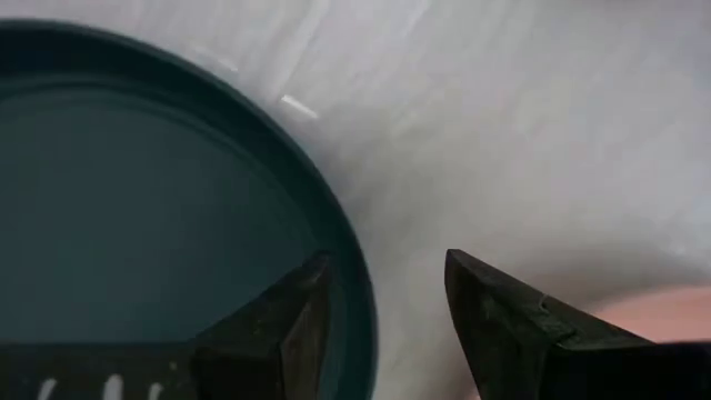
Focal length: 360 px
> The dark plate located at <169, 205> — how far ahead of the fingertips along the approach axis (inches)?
1.4 inches
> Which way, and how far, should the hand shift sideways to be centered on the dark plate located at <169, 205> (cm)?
left 8.5 centimeters
